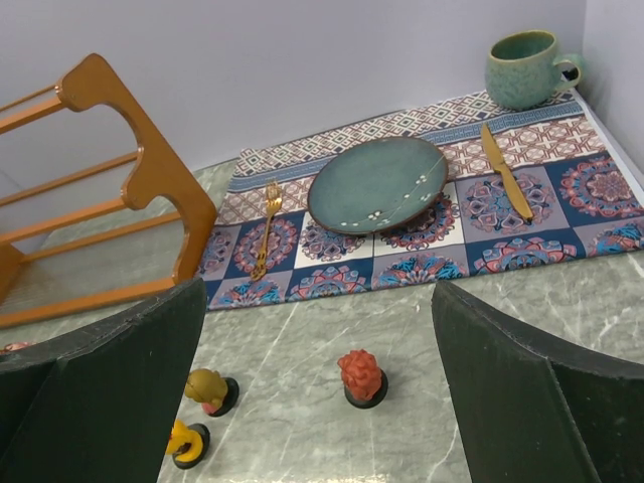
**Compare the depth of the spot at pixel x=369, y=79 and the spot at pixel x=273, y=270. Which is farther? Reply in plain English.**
Probably the spot at pixel x=369, y=79.

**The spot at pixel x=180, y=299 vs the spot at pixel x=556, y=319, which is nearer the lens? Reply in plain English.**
The spot at pixel x=180, y=299 is closer.

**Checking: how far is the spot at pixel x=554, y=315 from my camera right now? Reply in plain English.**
That's 15.4 in.

